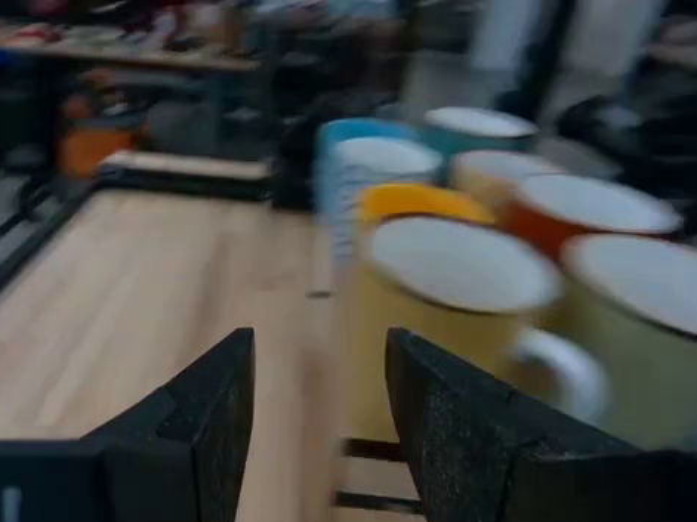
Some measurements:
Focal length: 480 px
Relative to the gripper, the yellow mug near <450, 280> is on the right.
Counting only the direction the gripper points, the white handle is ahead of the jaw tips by 8.6 cm.
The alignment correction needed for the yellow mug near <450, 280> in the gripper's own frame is 6.8 cm to the right and 2.6 cm down.
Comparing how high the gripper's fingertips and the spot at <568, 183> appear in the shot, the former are lower.
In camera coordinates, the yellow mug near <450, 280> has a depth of 22.7 cm.
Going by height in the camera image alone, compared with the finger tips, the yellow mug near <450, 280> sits higher.
